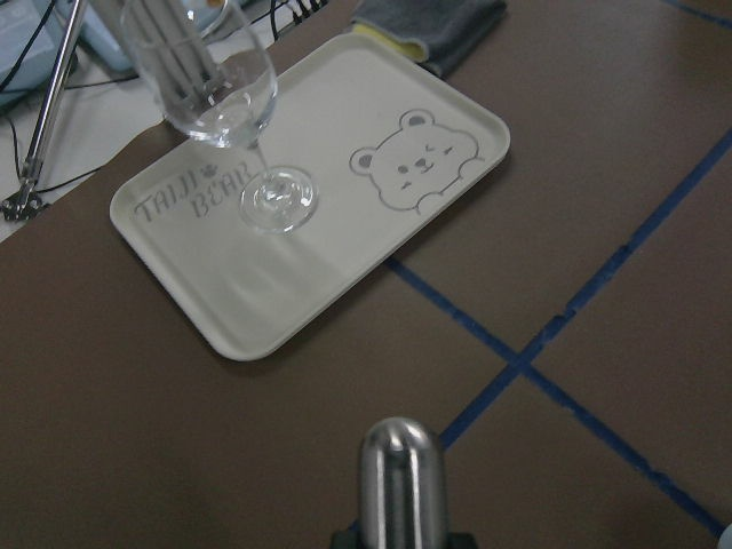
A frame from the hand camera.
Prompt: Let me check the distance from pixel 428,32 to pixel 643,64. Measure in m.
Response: roughly 0.198m

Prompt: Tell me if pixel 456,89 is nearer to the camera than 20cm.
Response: no

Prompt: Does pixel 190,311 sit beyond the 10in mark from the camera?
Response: yes

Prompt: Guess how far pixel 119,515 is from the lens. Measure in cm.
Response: roughly 36.5cm

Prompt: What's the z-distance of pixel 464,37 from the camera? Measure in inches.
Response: roughly 20.0in

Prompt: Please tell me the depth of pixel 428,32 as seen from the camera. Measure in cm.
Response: roughly 50.9cm

